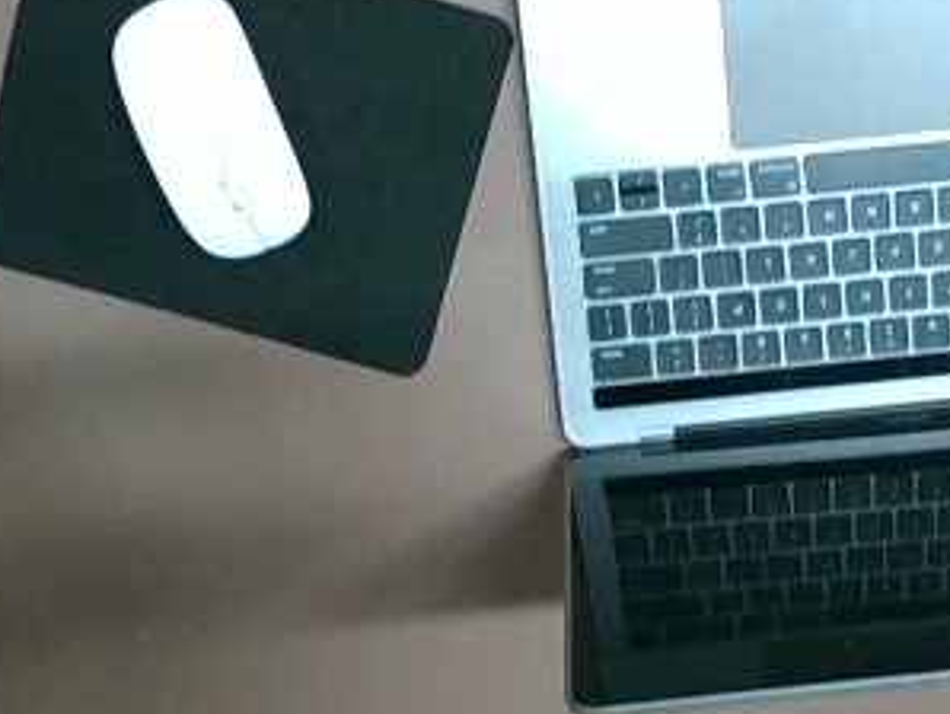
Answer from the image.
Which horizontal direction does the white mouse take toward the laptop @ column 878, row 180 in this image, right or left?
Right.

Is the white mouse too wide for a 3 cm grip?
Yes.

